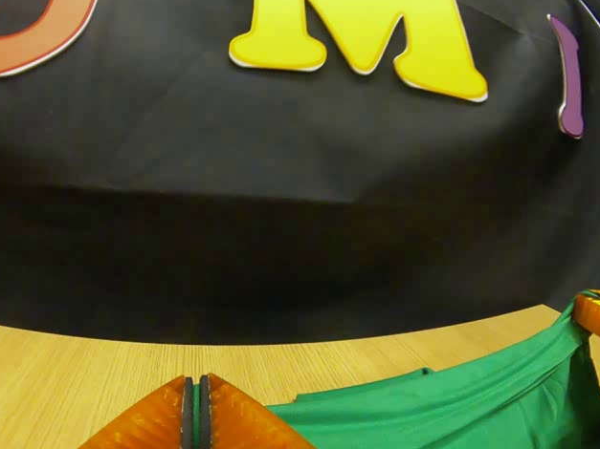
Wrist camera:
If I'm looking through this camera, how far away is pixel [233, 339]?

about 313 millimeters

What's the range from the camera to pixel [348, 32]?

about 271 millimeters

From the camera, how far is pixel [341, 101]?

about 285 millimeters

What's the depth to pixel [133, 166]?

about 239 millimeters

